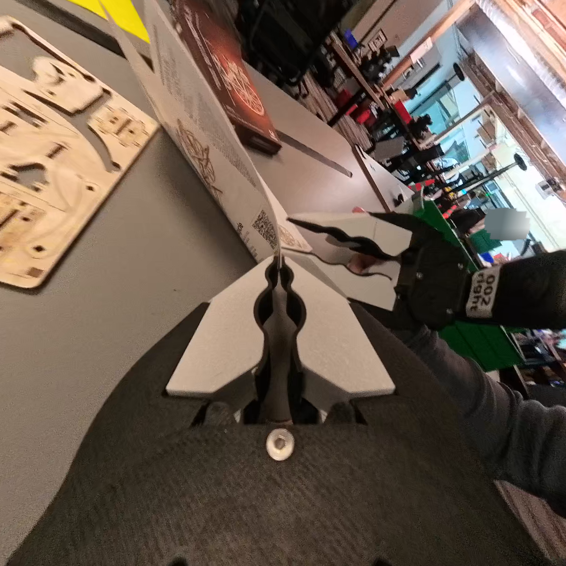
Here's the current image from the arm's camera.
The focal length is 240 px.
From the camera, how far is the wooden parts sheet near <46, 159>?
Approx. 12.8 centimeters.

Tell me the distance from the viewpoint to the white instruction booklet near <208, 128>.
Approx. 13.3 centimeters.

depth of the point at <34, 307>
Approx. 10.2 centimeters.

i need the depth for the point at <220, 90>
Approx. 25.6 centimeters.

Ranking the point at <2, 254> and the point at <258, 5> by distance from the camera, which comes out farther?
The point at <258, 5>.

